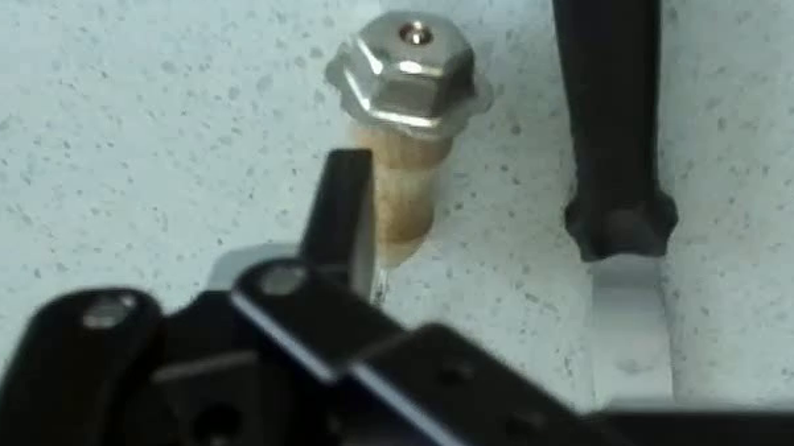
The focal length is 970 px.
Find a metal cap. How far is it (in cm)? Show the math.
Pixel: (404, 75)
Endpoints: (364, 26), (457, 132)
Apparent size = sqrt((457 - 364)^2 + (132 - 26)^2) = 141 px
True size: about 3.8 cm
Depth = focal length * true size / apparent size = 970 * 3.8 / 141 = 26.1 cm
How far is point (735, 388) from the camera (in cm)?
34.7
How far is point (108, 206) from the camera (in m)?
0.323
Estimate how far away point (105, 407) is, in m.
0.094
